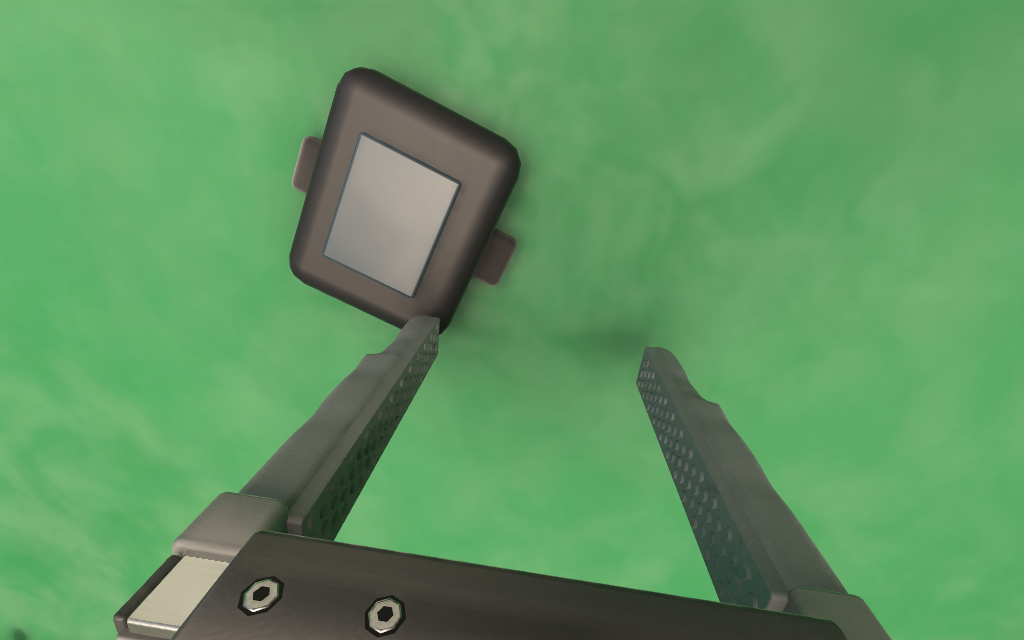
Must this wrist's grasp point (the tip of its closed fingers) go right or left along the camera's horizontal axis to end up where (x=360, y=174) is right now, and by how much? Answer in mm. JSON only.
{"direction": "left", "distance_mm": 63}

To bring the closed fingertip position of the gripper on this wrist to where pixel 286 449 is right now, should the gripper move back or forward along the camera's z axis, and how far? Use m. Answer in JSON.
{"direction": "back", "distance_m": 0.080}

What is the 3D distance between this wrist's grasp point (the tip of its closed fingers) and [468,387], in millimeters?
51

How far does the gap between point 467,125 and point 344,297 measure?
8.1 cm

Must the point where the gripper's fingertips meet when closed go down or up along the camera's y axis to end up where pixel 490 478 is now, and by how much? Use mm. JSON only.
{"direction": "down", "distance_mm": 71}

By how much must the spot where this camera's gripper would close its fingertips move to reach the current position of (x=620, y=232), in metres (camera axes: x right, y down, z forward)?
(0.033, -0.047, 0.002)

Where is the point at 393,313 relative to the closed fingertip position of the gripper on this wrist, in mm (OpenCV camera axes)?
(-58, -15, 0)

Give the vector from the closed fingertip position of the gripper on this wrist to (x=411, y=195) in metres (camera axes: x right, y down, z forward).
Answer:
(-0.046, -0.056, -0.021)

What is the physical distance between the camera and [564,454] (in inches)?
8.30

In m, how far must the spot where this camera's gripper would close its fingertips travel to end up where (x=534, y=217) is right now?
0.054

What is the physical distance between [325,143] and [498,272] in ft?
0.254

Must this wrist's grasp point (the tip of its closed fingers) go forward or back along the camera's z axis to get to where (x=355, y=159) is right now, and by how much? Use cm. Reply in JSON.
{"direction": "back", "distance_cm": 2.4}

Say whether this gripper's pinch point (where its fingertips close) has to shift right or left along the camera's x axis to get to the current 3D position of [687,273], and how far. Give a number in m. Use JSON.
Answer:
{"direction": "right", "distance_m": 0.062}

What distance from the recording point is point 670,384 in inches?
5.33

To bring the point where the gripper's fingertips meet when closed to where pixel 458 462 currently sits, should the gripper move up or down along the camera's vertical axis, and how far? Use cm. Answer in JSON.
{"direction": "down", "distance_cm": 6.2}

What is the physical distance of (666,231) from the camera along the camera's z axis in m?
0.168

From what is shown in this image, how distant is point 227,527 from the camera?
6.7cm

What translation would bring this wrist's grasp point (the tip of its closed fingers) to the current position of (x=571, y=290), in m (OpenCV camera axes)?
(0.015, -0.025, 0.012)

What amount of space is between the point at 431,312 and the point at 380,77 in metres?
0.083

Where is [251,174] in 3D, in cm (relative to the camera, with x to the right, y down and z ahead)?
(-10.8, -6.0, 17.4)
